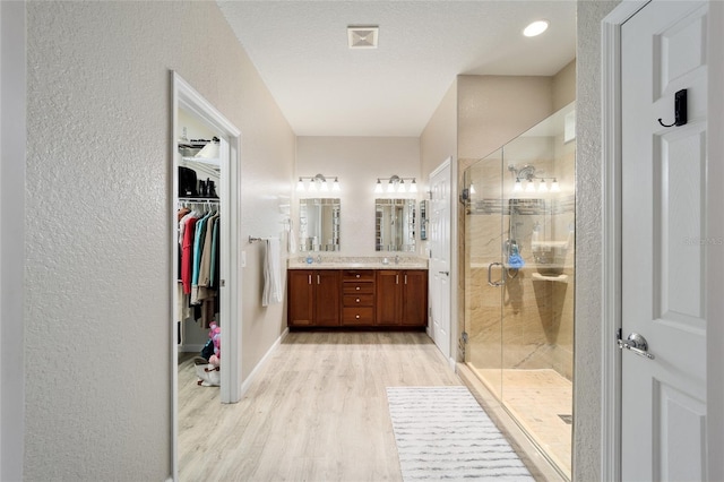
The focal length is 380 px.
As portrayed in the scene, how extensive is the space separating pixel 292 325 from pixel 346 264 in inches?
40.5

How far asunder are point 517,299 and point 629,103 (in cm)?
204

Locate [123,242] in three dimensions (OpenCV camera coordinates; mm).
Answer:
(-871, 6, 1396)

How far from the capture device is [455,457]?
2061mm

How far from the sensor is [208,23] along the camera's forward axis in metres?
2.18

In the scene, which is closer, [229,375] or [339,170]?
[229,375]

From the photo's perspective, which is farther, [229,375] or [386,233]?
[386,233]

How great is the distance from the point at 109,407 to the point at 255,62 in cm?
269

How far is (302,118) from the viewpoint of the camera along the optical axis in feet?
14.9

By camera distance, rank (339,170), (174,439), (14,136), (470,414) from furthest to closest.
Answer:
(339,170) > (470,414) > (174,439) > (14,136)

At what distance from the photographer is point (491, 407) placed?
2627 mm

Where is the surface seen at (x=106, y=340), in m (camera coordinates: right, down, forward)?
(-0.87, 0.34, 1.30)

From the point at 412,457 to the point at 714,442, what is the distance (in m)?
1.69

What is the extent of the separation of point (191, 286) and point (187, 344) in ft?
3.69

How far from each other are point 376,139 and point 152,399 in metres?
4.44

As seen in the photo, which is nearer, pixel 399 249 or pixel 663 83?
pixel 663 83

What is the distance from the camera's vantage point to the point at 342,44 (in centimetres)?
282

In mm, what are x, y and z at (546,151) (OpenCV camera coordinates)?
(1373, -668, 2834)

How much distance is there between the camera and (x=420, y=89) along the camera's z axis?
369 centimetres

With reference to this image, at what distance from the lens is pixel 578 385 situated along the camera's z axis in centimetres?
156

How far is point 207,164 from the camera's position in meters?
3.74

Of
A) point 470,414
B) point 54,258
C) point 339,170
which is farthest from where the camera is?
point 339,170

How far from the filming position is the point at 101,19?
1.25 meters
